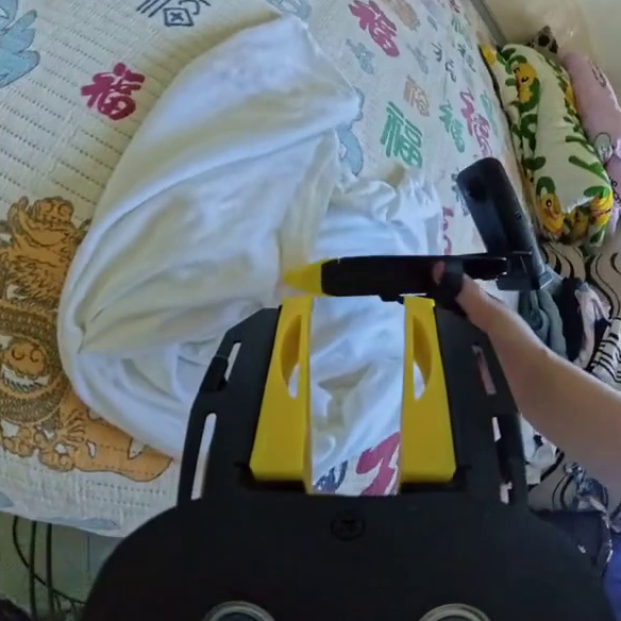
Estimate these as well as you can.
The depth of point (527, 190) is 99.5 centimetres.
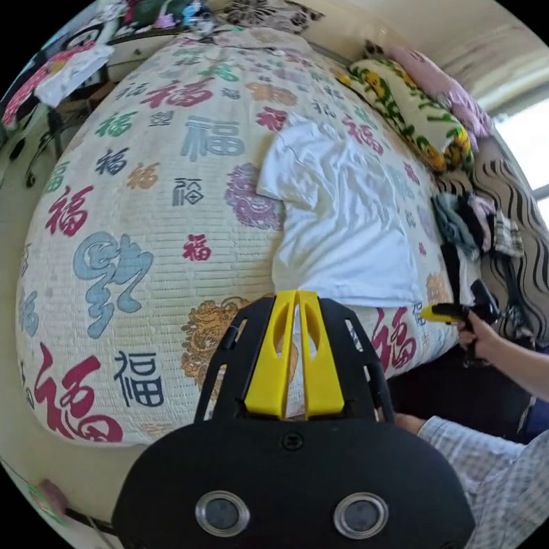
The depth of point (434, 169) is 93.8 centimetres.
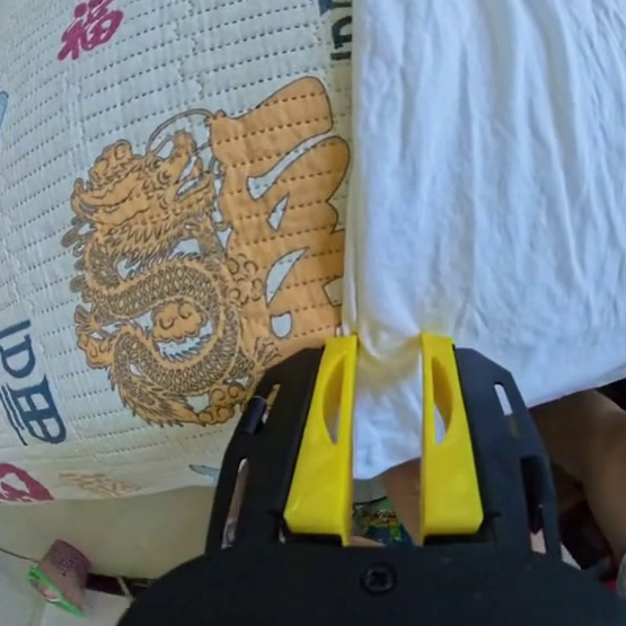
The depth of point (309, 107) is 15.2 centimetres.
